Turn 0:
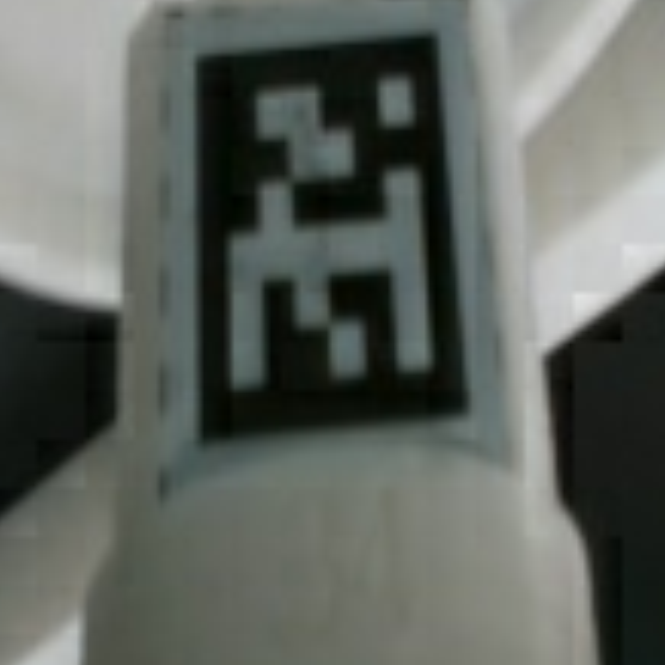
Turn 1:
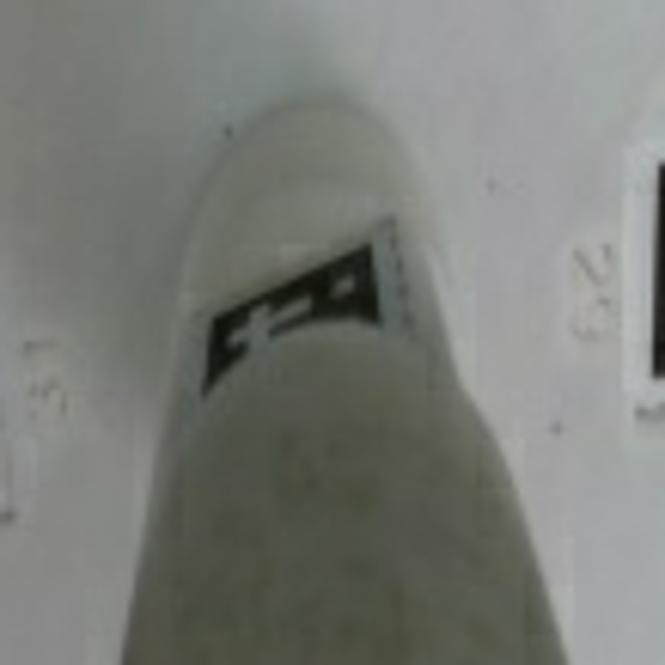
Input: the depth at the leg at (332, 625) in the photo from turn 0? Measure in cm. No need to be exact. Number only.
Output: 7
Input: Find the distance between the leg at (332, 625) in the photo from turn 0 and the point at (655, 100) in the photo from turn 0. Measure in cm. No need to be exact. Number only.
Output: 16
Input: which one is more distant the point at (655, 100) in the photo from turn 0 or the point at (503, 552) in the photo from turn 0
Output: point at (655, 100) in the photo from turn 0
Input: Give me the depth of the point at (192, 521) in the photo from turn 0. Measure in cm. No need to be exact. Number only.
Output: 8
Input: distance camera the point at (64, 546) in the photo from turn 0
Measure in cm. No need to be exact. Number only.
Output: 25
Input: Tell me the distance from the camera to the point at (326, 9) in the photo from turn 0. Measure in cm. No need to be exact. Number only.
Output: 9
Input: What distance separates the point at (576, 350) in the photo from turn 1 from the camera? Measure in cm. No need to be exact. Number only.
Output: 17
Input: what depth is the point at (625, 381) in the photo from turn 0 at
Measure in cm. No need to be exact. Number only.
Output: 29
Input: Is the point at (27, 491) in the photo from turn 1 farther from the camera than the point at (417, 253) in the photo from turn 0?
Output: yep
